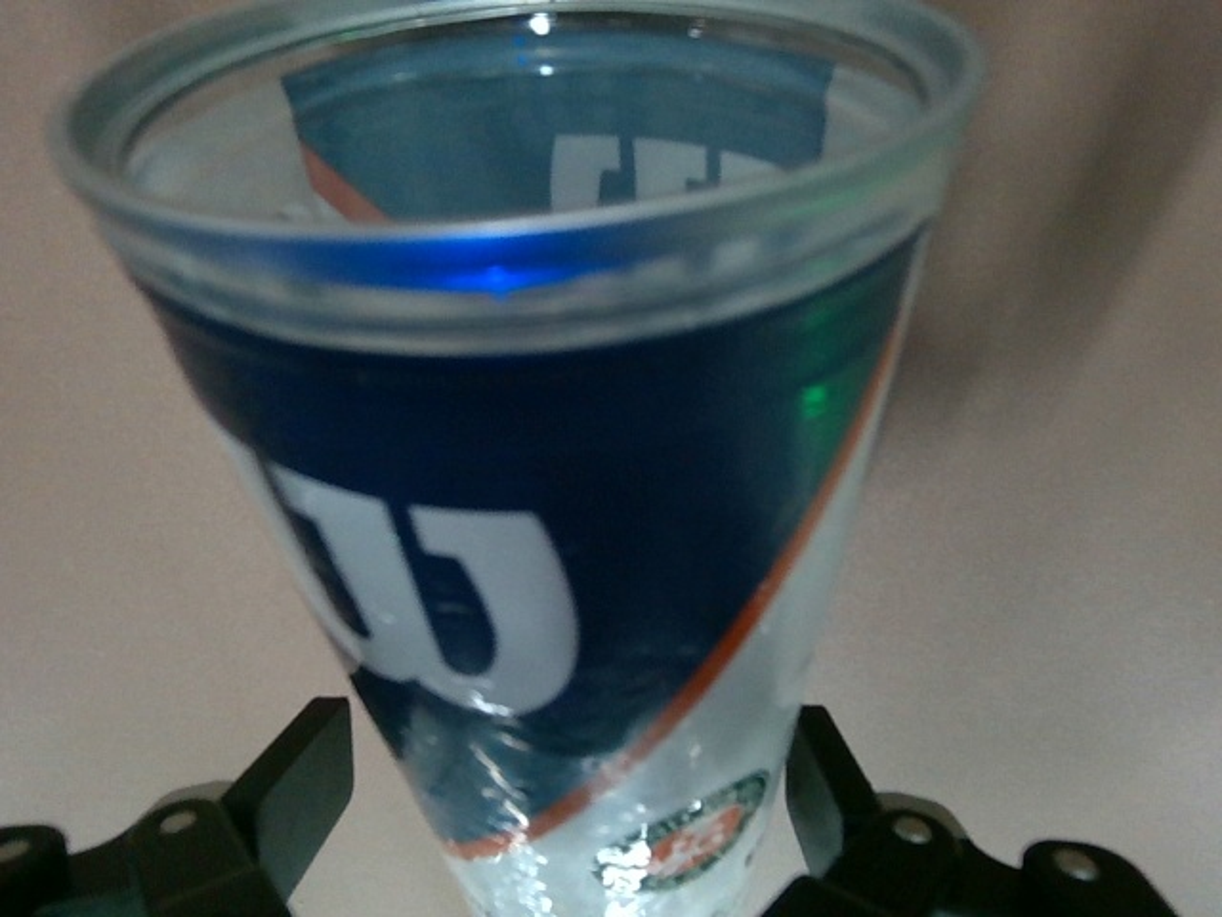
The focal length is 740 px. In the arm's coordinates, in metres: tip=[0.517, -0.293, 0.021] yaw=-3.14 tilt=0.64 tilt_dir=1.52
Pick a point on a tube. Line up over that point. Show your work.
Tube: at (518, 518)
Going straight down, the gripper lands at: (580, 626)
Gap right in the image: about -0.001 m
Gap up in the image: about 0.085 m
Image right, in the arm's axes = (cos(yaw), sin(yaw)) = (cos(-3.14), sin(-3.14)) = (-1.000, -0.002)
Image up, in the arm's axes = (-sin(yaw), cos(yaw)) = (0.002, -1.000)
Move = gap right * image right + gap up * image up = -0.001 * (-1.000, -0.002) + 0.085 * (0.002, -1.000) = (0.001, -0.085) m
Target = tip + move = (0.517, -0.293) + (0.001, -0.085) = (0.518, -0.378) m
Distance to move = sqrt(0.001^2 + (-0.085)^2) = 0.085 m
Lined up before moving (within 0.02 m)? 0.085 >= 0.02, so no
